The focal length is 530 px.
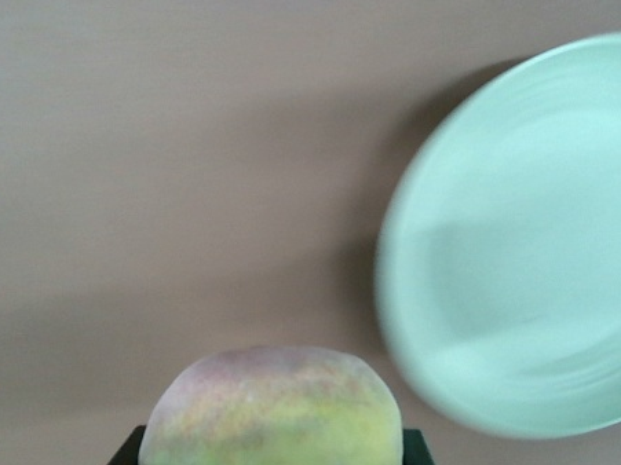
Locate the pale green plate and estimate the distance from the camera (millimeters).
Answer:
(569,233), 301 millimeters

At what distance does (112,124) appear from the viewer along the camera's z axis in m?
0.27

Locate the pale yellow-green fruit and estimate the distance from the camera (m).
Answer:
[270, 453], 0.109 m

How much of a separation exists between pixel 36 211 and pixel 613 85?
30.6 cm

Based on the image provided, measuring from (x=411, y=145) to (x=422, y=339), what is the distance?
108 mm

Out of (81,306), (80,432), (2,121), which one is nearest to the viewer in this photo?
(2,121)

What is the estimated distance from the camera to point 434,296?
0.986ft

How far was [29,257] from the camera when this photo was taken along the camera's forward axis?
11.09 inches

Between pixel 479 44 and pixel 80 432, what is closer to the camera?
pixel 479 44

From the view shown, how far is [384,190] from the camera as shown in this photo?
28.8cm

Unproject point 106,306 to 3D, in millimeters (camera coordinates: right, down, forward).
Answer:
(-112, 41, 292)

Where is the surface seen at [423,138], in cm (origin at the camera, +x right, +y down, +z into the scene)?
(6.0, -5.0, 28.3)

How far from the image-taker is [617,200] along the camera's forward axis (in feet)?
0.98

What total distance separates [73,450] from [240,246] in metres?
0.16

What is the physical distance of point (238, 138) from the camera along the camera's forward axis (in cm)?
27.4

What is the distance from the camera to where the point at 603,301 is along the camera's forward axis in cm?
31.4

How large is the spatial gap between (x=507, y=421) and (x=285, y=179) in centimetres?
19.5

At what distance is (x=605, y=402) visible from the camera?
0.32 m

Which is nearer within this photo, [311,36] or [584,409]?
[311,36]
